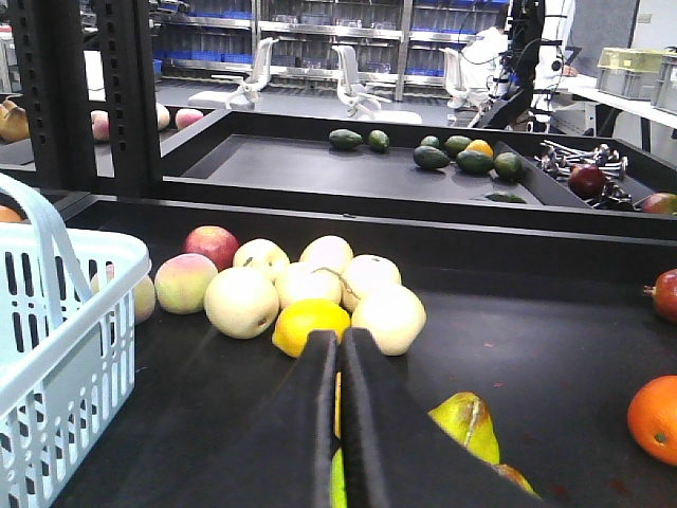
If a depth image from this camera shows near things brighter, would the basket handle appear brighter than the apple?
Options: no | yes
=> yes
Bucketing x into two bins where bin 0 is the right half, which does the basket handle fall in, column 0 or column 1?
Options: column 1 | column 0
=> column 1
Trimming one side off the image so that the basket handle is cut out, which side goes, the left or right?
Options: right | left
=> left
